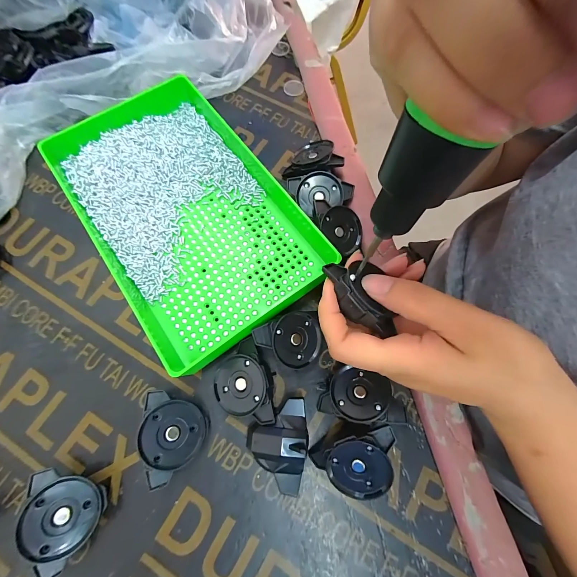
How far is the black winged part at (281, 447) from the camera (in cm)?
19.5
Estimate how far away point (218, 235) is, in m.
0.231
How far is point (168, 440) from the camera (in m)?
0.185
